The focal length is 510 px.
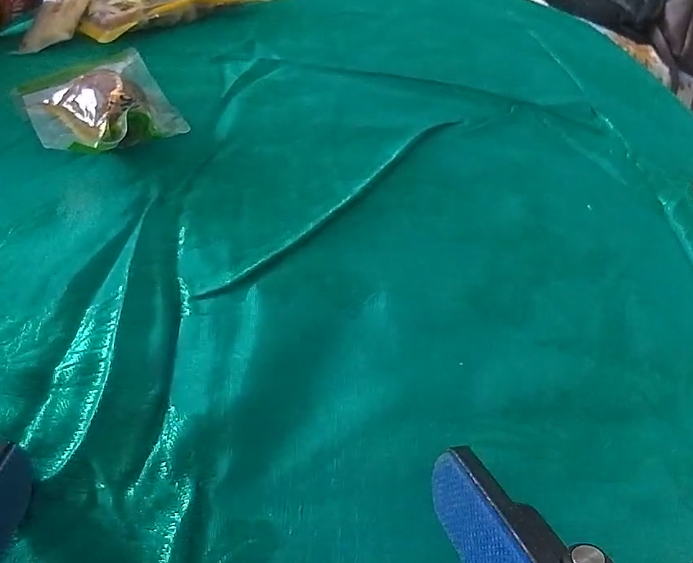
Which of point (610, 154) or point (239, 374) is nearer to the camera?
point (239, 374)

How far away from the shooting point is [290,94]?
0.23 meters

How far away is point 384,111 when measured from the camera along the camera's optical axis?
0.24 meters

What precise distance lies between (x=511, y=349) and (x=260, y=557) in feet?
0.32

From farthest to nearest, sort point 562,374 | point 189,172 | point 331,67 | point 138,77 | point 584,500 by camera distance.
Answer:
point 331,67 → point 138,77 → point 189,172 → point 562,374 → point 584,500

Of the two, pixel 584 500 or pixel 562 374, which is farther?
pixel 562 374

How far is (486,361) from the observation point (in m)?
0.15

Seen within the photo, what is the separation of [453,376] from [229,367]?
0.209 ft

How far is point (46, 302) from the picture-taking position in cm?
12.8

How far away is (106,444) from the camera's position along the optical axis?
0.348 ft

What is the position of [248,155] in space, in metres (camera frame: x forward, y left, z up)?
(0.194, 0.037, 0.050)

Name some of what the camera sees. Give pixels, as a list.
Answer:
- clear pack [102,103]

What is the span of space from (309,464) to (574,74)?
38.9 cm

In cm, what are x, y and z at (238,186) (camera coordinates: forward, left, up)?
(17.9, 3.8, 3.5)

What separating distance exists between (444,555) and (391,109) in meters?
0.20

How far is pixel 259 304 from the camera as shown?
0.474 ft

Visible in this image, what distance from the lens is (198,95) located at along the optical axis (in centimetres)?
22.1

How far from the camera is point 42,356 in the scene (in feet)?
0.38
